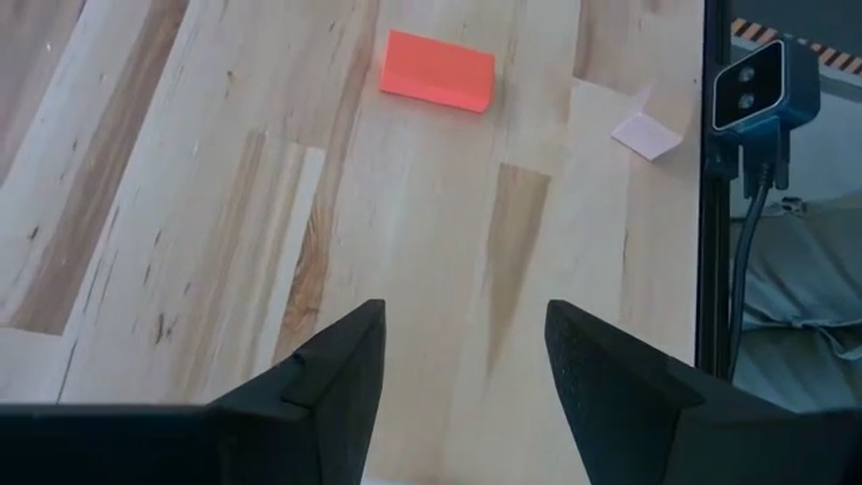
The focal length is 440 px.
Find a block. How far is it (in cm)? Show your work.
Location: (438, 72)
Edge pixels: (385, 59), (493, 83)
Size in the image = sqrt((493 - 385)**2 + (83 - 59)**2) = 111 px
Physical size ~ 6.0 cm
Distance from the camera = focal length * physical size / size in the image = 440 * 6.0 / 111 = 23.8 cm
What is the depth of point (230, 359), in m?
0.199
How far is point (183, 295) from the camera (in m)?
0.200
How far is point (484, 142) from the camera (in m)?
0.250
